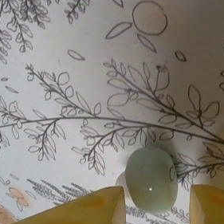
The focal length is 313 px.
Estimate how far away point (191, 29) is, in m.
0.07
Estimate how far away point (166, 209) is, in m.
0.10
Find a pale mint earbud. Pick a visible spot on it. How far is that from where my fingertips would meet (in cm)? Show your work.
Where the fingertips would meet: at (157, 199), depth ≈ 9.3 cm
Pale mint earbud: at (150, 179), depth ≈ 9.2 cm
Ahead = object depth - fingertip depth = 9.2 - 9.3 = -0.1 cm
Right of the fingertips ≈ -0.2 cm
Down from the fingertips ≈ -0.7 cm
Straight-line distance = sqrt(ahead^2 + right^2 + down^2) = sqrt((-0.1)^2 + (-0.2)^2 + (-0.7)^2) = 0.7 cm
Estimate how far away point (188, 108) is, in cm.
8.4
